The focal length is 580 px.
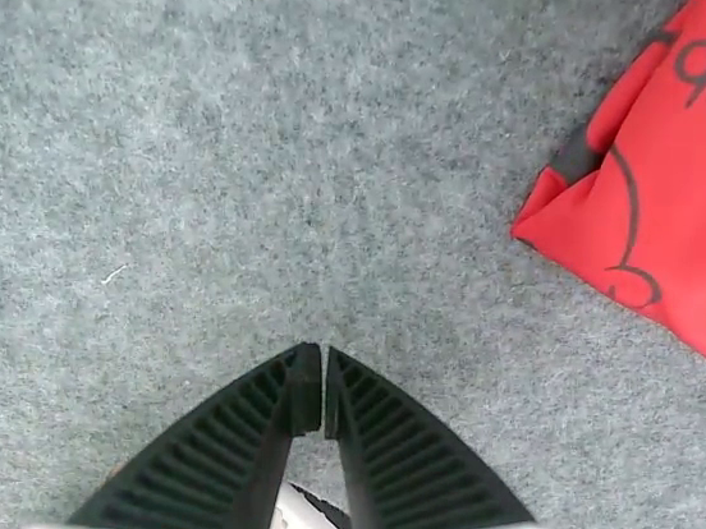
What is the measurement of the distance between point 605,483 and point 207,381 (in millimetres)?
182

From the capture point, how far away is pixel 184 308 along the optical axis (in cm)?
22.9

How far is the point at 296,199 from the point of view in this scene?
20.9 centimetres

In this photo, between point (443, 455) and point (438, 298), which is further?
point (438, 298)

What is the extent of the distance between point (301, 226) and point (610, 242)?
0.349 feet

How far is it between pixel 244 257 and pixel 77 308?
0.238 feet

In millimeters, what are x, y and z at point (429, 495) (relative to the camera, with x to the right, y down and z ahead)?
(12, 35, 88)

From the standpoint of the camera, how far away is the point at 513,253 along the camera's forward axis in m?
0.215

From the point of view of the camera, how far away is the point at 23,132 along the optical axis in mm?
203

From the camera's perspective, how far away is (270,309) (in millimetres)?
228

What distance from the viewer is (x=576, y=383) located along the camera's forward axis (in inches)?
9.36

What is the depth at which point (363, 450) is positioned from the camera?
0.101 m

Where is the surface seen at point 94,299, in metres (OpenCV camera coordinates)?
(-0.102, 0.014, 0.229)

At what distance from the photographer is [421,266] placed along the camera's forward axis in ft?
0.716

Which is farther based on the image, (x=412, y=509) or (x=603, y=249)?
(x=603, y=249)

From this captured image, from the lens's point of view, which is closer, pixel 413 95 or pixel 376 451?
pixel 376 451

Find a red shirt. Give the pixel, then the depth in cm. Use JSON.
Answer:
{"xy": [665, 191], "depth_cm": 17.7}

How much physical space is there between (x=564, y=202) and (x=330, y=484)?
161 millimetres
